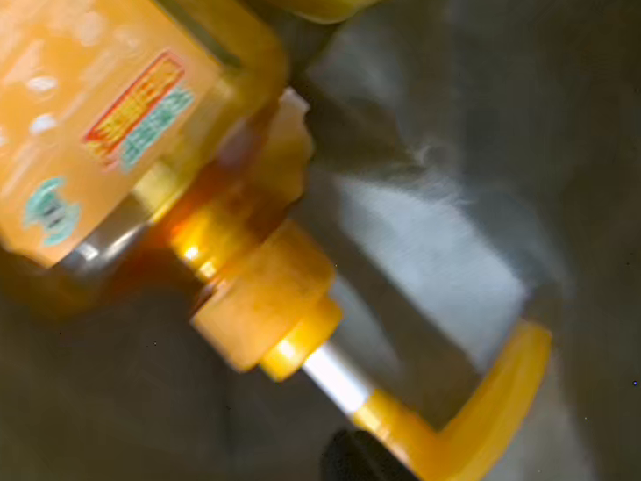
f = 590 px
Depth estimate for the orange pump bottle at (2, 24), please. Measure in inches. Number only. 4.4
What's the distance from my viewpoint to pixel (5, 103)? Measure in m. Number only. 0.113
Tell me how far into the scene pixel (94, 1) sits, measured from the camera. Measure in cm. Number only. 11.2
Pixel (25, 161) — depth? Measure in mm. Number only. 115
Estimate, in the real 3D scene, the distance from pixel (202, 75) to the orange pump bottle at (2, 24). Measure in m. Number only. 0.046
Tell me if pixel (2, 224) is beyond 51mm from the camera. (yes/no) yes
